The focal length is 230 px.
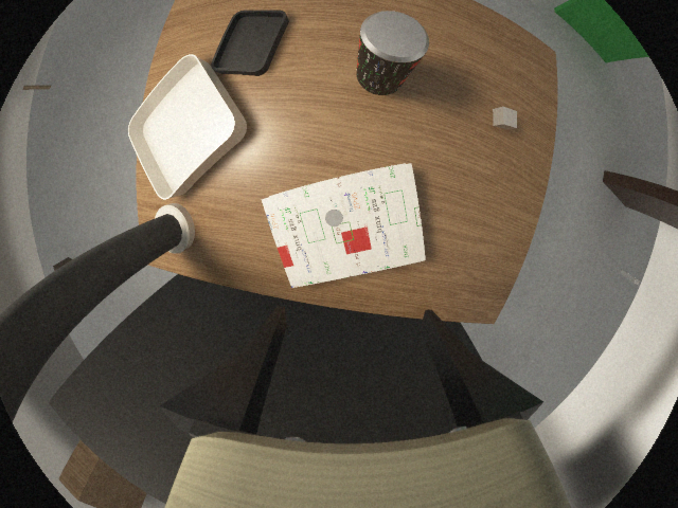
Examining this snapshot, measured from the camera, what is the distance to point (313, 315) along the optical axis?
498 millimetres

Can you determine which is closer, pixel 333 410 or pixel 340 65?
pixel 340 65

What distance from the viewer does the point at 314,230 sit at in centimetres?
30.4

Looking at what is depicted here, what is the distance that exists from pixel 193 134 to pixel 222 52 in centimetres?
14.5

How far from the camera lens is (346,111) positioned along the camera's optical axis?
0.271 m

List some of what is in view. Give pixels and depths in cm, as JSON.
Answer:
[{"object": "can", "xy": [389, 51], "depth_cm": 14.3}, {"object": "book", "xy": [361, 232], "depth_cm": 30.2}, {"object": "block", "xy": [504, 118], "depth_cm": 23.0}, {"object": "coin", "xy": [334, 218], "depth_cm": 29.5}, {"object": "tray", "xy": [184, 127], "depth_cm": 27.3}]

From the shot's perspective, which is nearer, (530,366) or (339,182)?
(339,182)

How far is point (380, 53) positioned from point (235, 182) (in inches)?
10.42

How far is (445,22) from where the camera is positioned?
19.7cm

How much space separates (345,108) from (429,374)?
0.473 m

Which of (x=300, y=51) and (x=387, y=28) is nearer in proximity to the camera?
(x=387, y=28)

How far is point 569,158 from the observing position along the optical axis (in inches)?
30.93

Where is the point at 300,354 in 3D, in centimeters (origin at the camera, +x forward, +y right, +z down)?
(38.6, -7.1, 18.3)

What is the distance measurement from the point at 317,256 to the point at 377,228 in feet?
0.301

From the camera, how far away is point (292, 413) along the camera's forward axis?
0.271 metres

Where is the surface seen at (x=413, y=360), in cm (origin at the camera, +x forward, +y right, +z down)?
(40.9, 15.0, 21.4)

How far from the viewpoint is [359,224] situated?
299mm

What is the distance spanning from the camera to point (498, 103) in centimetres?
24.3
